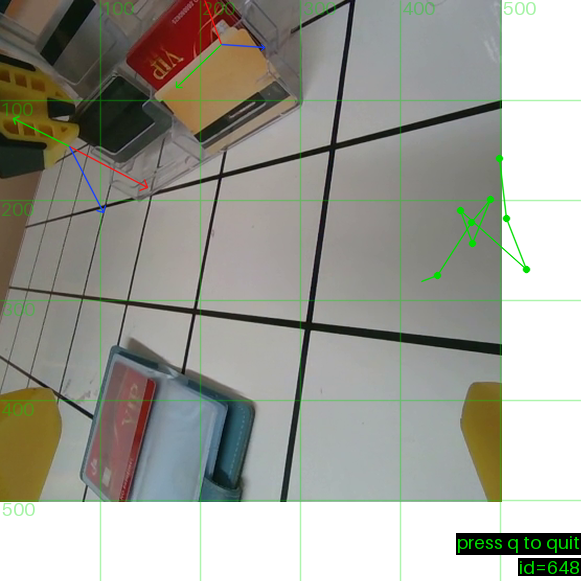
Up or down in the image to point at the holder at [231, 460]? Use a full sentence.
For the fingers to point right at the holder at [231, 460], the wrist-cam view says move down.

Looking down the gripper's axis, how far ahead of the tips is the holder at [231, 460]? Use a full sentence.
The along-axis distance from the fingertips to the holder at [231, 460] works out to 7.9 centimetres.

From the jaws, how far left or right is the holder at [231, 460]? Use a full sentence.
The TCP must translate sideways to align with the holder at [231, 460], by 1.2 centimetres left.

